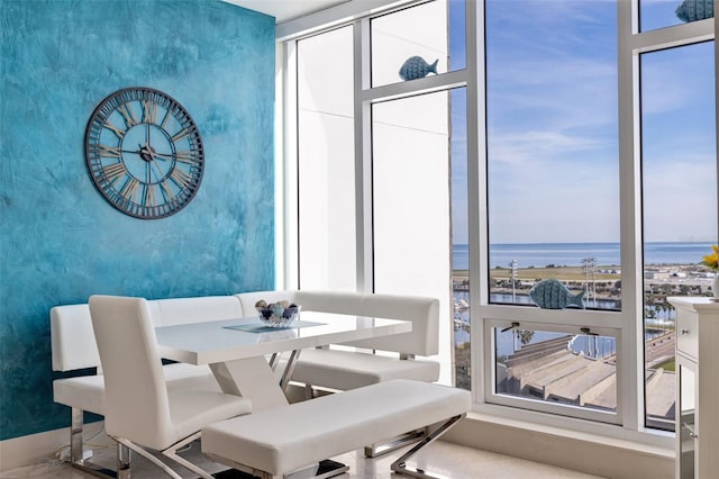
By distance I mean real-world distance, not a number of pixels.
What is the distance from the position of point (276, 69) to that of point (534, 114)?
2.26 meters

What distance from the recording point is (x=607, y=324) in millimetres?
3570

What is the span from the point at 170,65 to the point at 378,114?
1.50 metres

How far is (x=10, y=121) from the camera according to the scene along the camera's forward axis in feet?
12.2

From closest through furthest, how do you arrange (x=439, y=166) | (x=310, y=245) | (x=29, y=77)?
1. (x=29, y=77)
2. (x=439, y=166)
3. (x=310, y=245)

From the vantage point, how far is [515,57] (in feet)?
13.2

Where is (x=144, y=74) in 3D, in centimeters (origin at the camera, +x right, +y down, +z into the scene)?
(-141, -108, 434)

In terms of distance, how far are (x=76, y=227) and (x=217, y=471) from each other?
1679mm

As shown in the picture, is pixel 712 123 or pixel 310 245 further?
pixel 310 245

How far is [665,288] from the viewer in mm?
3406

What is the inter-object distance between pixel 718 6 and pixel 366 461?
2775 mm

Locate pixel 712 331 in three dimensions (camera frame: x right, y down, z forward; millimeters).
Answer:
(1396, 362, 2617)

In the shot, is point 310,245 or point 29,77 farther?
point 310,245

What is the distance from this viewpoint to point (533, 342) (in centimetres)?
390

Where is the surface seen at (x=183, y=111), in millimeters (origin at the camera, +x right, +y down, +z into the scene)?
(-1211, -878, 4562)

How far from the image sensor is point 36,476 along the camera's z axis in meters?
3.53

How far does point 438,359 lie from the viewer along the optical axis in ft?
14.6

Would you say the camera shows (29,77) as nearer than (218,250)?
Yes

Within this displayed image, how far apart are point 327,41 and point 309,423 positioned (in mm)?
3388

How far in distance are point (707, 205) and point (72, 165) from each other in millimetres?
3513

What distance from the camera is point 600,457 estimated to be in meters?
3.38

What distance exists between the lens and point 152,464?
11.9 feet

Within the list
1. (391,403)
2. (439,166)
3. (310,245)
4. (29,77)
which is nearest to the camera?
(391,403)
